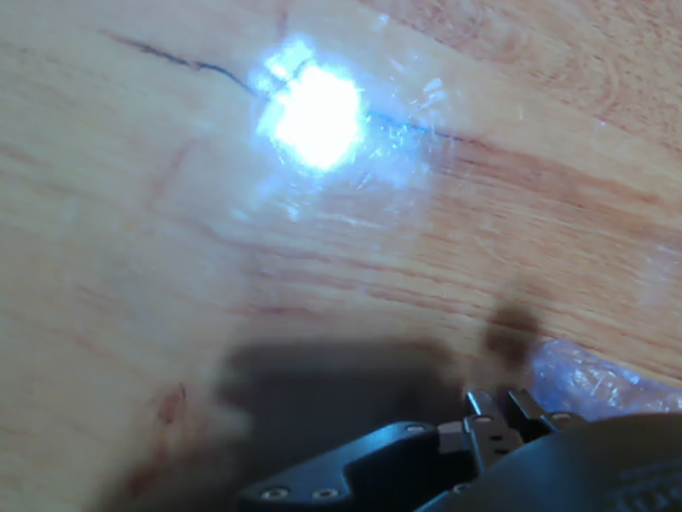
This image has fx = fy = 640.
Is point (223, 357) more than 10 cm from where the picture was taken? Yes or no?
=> Yes
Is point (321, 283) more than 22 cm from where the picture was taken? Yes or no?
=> Yes
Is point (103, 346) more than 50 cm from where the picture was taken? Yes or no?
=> No
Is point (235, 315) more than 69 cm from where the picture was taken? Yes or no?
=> No
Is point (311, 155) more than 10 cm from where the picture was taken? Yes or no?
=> Yes
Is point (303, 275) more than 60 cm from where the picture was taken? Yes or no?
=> No
